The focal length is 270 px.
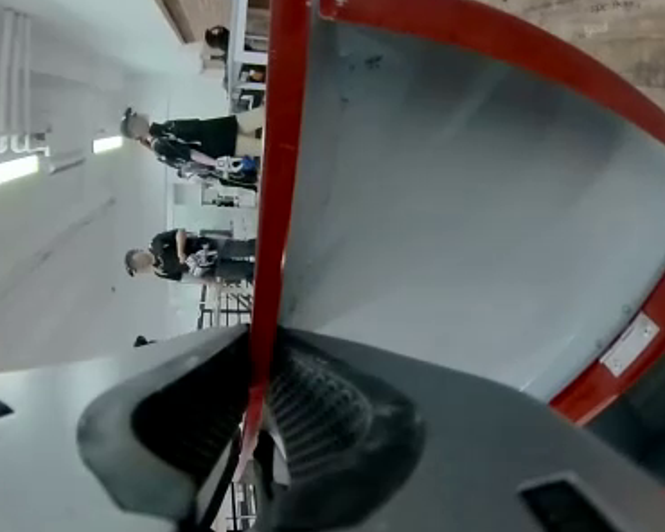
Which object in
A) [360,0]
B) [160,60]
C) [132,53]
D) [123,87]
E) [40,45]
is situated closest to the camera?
[360,0]

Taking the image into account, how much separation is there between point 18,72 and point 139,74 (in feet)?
12.26

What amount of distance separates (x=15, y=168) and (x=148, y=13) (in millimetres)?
1998

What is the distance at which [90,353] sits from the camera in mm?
4053

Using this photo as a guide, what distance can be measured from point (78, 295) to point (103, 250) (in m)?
1.26

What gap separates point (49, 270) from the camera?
2.70 meters

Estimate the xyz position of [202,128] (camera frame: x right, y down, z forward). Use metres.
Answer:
(-0.883, -0.936, 1.562)

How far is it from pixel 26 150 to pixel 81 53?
210.0 centimetres

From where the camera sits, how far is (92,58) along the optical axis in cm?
225.3

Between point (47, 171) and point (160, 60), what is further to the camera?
point (160, 60)

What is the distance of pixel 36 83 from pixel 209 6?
90.30 inches

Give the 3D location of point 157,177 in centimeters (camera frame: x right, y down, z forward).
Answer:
(-385.7, -185.7, 496.4)

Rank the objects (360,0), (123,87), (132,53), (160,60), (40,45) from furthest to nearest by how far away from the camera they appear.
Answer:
(123,87)
(160,60)
(132,53)
(40,45)
(360,0)

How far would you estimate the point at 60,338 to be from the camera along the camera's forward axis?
10.084 feet

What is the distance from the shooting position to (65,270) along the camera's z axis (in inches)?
123.44

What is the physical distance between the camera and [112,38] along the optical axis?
5.722 ft

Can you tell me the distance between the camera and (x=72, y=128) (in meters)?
2.38

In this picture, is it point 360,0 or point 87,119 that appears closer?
point 360,0

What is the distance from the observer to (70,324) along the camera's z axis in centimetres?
339.7

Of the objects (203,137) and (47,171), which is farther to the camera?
(47,171)

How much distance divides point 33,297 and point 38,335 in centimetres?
59.8

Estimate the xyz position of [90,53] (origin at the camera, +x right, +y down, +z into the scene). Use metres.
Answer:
(-3.332, -2.899, 2.053)

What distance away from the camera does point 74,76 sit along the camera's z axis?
6.659 feet
